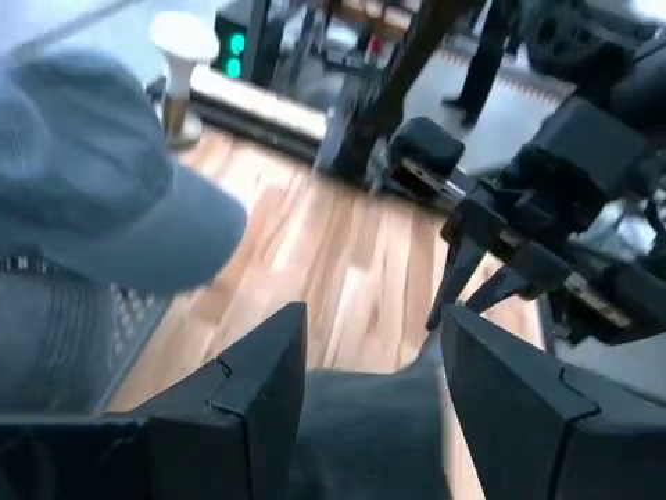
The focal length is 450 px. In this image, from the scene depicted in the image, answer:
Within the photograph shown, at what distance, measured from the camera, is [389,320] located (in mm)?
619

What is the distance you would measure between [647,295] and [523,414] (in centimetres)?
23.3

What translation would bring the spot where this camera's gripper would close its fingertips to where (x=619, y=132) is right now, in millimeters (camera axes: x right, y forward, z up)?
(133, 114, 79)

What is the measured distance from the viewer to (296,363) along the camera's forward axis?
3.50 inches

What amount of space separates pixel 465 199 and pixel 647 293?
11.4 cm

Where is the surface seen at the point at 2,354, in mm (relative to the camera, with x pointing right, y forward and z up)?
(-202, 272, -64)

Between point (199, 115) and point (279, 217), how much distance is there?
0.268m

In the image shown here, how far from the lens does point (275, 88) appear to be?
248.4cm

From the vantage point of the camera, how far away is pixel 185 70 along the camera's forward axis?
65.3 centimetres

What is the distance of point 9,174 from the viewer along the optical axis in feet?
1.013

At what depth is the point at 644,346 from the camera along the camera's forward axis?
7.127 ft

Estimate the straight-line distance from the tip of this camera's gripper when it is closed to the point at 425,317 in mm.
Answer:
551

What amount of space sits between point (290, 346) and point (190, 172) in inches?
14.68

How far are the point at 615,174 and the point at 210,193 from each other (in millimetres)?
317

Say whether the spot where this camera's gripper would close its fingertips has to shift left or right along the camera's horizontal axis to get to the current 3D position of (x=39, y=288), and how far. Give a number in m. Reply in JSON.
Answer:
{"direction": "left", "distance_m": 0.216}

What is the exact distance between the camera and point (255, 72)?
2.129m

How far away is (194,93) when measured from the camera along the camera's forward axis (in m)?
0.838

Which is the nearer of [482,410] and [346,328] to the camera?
[482,410]

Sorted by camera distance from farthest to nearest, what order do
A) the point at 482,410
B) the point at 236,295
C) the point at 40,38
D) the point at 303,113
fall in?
the point at 40,38 > the point at 303,113 > the point at 236,295 > the point at 482,410

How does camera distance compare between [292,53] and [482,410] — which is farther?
[292,53]

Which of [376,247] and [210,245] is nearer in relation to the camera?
[210,245]

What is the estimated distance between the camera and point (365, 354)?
56.7 cm

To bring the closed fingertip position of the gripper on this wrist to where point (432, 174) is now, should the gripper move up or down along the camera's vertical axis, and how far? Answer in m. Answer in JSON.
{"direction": "up", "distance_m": 0.070}

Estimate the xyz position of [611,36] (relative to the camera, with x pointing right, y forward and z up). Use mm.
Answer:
(174, 277, 133)

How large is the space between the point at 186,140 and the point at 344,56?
216.6 centimetres

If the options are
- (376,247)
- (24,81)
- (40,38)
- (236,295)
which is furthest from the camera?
(40,38)

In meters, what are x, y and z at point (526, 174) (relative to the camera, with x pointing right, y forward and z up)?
(0.115, 0.266, 0.045)
